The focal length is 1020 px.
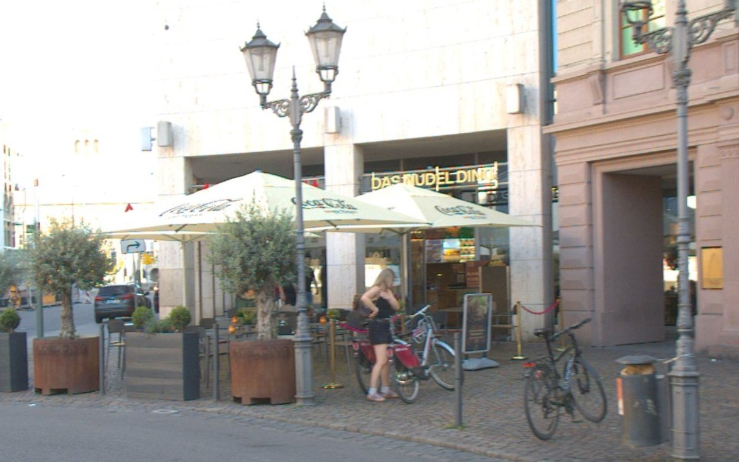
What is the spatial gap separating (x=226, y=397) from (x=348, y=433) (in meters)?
3.08

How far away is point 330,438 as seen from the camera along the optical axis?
999 centimetres

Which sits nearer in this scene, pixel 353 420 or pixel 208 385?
pixel 353 420

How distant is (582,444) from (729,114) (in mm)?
8606

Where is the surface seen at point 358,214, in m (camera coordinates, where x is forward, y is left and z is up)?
(14.88, 0.16, 0.23)

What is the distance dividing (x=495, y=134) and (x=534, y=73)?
1788 millimetres

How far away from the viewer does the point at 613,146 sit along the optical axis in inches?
733

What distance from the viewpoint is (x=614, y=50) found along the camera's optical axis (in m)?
18.7

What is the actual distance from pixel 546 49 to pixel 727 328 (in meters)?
7.05

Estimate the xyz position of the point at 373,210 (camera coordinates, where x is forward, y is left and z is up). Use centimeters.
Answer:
(1561, -7, 30)

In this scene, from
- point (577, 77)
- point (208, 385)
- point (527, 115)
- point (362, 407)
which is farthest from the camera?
point (527, 115)

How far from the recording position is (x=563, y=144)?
64.5ft

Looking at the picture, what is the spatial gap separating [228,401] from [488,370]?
14.2ft

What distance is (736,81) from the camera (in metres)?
16.2

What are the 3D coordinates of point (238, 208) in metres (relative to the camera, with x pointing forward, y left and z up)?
(13.88, 1.79, 0.30)

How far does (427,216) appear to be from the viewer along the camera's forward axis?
1668 centimetres

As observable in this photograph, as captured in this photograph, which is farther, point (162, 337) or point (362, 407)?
point (162, 337)

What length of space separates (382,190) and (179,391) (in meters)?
6.80

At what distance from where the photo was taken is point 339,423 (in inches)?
429

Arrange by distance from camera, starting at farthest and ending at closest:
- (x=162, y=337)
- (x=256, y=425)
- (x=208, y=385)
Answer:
(x=208, y=385), (x=162, y=337), (x=256, y=425)

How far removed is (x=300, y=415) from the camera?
11418mm

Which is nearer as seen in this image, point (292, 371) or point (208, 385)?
point (292, 371)

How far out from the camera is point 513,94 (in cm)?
2046
